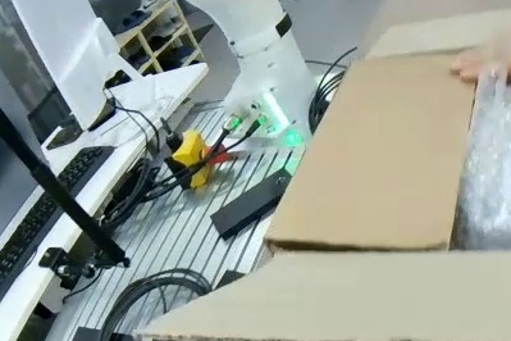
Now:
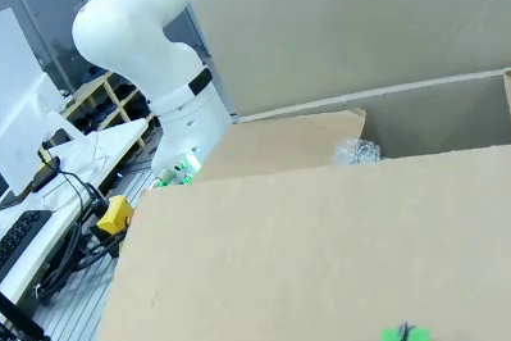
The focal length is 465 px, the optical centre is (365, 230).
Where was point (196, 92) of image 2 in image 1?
[281, 34]
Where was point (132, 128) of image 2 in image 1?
[192, 73]
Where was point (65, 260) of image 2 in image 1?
[137, 190]
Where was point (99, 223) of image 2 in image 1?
[174, 155]
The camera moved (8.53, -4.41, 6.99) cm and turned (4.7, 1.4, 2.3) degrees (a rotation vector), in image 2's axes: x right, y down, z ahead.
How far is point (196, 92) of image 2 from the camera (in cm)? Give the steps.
Same point in image 1: (281, 34)
Lens distortion: too large to triangulate
Estimated depth ≈ 66.4 cm
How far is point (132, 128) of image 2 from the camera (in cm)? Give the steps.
Same point in image 1: (192, 73)
Lens distortion: too large to triangulate
Estimated depth ≈ 98.2 cm
